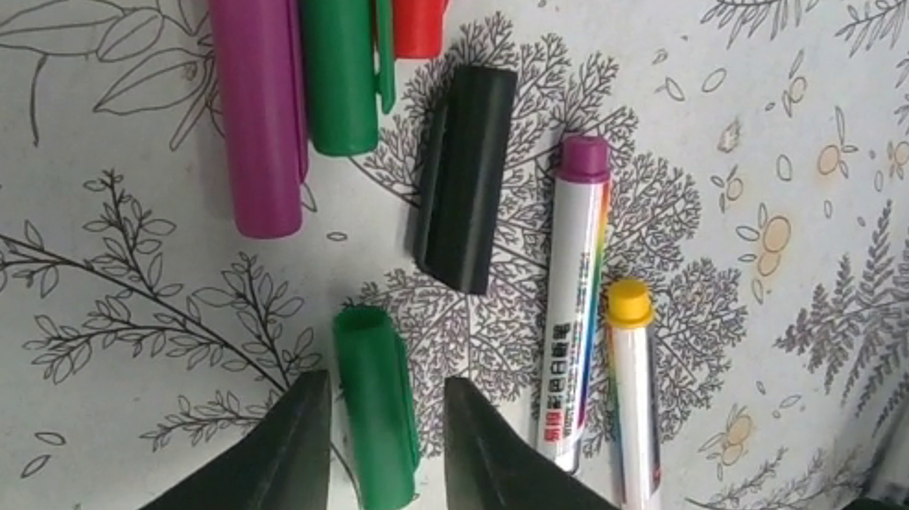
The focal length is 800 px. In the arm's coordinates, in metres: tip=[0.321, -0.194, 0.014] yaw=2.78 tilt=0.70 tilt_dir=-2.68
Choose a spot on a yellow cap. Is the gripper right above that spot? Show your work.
Yellow cap: at (629, 306)
Where the gripper would land: (390, 391)
Gap right in the image ≈ 0.060 m
Gap up in the image ≈ 0.006 m
Image right, in the arm's axes = (cos(yaw), sin(yaw)) = (cos(2.78), sin(2.78)) = (-0.935, 0.354)
Image up, in the arm's axes = (-sin(yaw), cos(yaw)) = (-0.354, -0.935)
Move = gap right · image right + gap up · image up = 0.060 · (-0.935, 0.354) + 0.006 · (-0.354, -0.935) = (-0.058, 0.016) m
Goal = tip + move = (0.321, -0.194) + (-0.058, 0.016) = (0.263, -0.178) m
Distance to move = √((-0.058)² + 0.016²) = 0.060 m
Lined up (within 0.02 m)? 0.060 ≥ 0.02, so no
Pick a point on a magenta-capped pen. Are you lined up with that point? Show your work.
Magenta-capped pen: at (253, 11)
Where the gripper would land: (390, 391)
Gap right in the image ≈ -0.023 m
Gap up in the image ≈ 0.068 m
Image right, in the arm's axes = (cos(yaw), sin(yaw)) = (cos(2.78), sin(2.78)) = (-0.935, 0.354)
Image up, in the arm's axes = (-sin(yaw), cos(yaw)) = (-0.354, -0.935)
Move = gap right · image right + gap up · image up = -0.023 · (-0.935, 0.354) + 0.068 · (-0.354, -0.935) = (-0.003, -0.072) m
Goal = tip + move = (0.321, -0.194) + (-0.003, -0.072) = (0.318, -0.266) m
Distance to move = √((-0.003)² + (-0.072)²) = 0.072 m
Lined up (within 0.02 m)? 0.072 ≥ 0.02, so no
